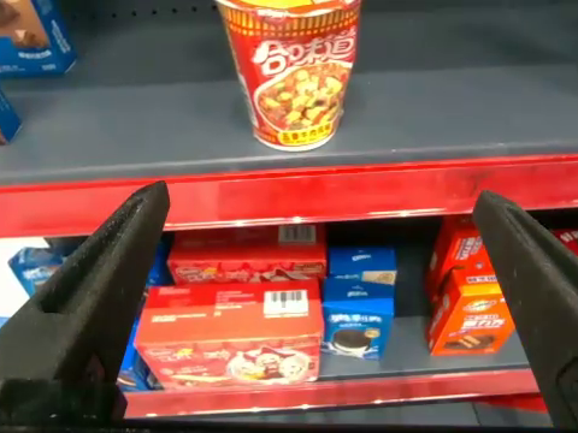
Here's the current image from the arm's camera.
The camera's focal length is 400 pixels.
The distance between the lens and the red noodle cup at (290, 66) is 25 centimetres.
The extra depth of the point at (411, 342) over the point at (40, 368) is 54 centimetres.
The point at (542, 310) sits 9 centimetres from the camera.
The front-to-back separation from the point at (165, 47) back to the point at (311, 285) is 11 centimetres.
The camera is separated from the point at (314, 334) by 48 centimetres.
